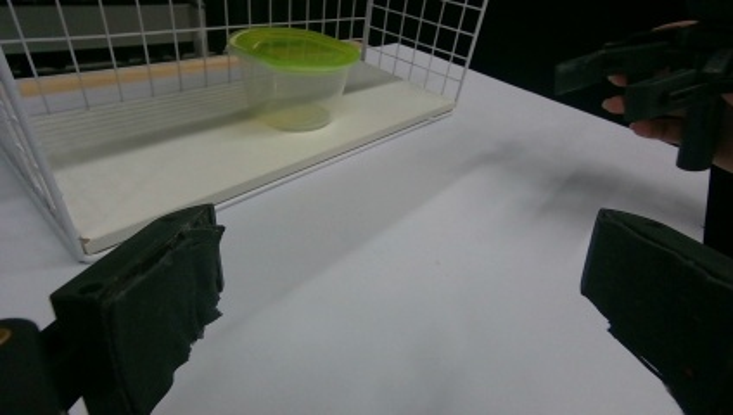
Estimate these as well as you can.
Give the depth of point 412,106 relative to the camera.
42cm.
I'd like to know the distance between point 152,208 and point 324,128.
16cm.
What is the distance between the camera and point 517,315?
22cm.
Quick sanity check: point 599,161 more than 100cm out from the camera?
No.
